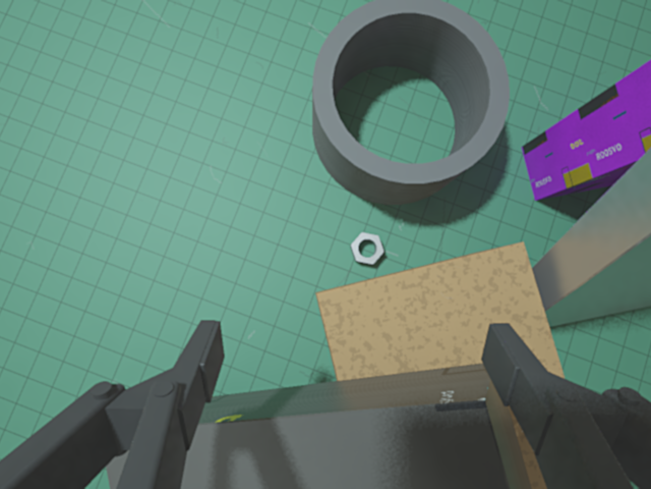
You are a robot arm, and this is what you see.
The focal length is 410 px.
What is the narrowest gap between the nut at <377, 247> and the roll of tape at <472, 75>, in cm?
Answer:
Approximately 2.0 cm
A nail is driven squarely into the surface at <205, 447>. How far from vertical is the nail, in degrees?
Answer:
Approximately 30 degrees
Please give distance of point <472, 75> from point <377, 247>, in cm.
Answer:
Approximately 10.1 cm
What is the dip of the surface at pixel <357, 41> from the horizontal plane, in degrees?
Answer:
Approximately 90 degrees
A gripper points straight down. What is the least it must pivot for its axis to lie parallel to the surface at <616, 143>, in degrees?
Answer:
Approximately 0 degrees
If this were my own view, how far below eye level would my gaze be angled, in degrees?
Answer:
Approximately 83 degrees
